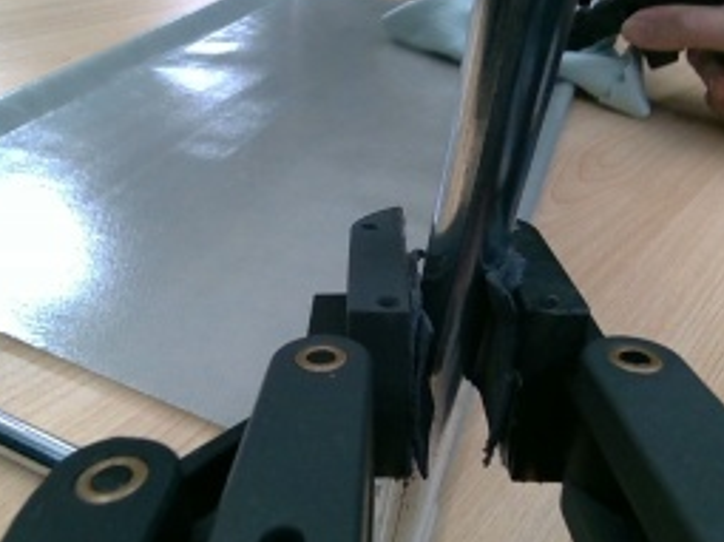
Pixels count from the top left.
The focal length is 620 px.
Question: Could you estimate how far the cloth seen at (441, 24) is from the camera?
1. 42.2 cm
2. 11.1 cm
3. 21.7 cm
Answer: 1.

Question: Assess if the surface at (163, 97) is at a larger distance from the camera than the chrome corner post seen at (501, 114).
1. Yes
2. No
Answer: 1.

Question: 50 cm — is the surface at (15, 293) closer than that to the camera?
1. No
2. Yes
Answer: 2.

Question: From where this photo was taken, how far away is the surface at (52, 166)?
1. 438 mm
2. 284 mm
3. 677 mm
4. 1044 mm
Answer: 2.

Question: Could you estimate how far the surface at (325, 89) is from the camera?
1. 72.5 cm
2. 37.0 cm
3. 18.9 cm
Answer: 2.

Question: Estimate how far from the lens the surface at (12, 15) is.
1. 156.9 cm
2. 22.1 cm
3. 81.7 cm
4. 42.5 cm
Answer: 4.

